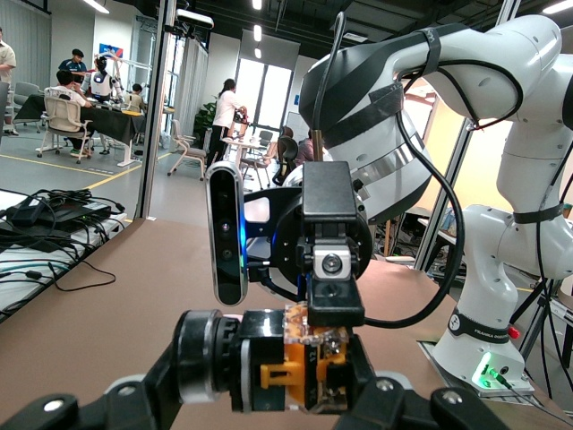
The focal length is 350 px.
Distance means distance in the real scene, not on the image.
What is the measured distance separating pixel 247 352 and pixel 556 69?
59.6 centimetres

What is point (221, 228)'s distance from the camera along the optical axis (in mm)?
229

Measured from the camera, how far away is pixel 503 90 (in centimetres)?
44.6

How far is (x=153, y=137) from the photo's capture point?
134.2cm

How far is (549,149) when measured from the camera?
0.593 metres

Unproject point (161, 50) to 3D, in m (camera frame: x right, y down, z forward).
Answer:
(-0.459, -0.605, 1.237)

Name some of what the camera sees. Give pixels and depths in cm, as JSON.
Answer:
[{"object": "switch", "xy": [287, 363], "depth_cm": 12.7}]

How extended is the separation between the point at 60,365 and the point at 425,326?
93.0 centimetres

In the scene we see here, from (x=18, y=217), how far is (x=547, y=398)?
1529 mm

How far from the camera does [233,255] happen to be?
23.3cm

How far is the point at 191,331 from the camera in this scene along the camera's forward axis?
0.133 meters

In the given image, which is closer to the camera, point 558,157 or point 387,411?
point 387,411

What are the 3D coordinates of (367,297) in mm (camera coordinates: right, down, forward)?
(261, 263, 1157)

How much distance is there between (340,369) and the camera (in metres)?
0.126

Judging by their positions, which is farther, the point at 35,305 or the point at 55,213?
the point at 55,213

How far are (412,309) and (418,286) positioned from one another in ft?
0.823

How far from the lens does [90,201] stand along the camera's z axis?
1319mm

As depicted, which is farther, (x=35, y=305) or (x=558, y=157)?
(x=35, y=305)
